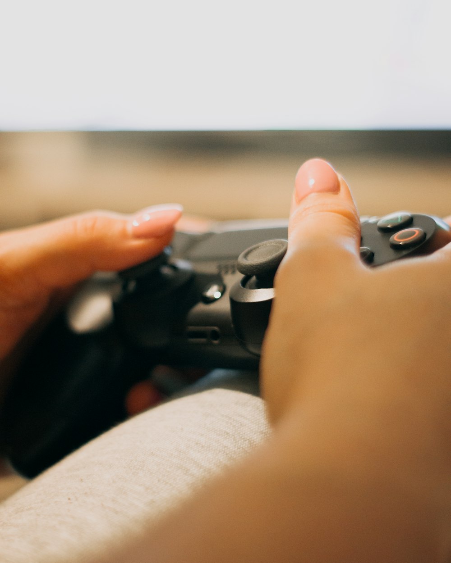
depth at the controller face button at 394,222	0.186 m
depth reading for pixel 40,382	0.219 m
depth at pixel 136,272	0.216 m
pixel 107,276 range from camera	0.241 m
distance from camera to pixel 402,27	0.214 m
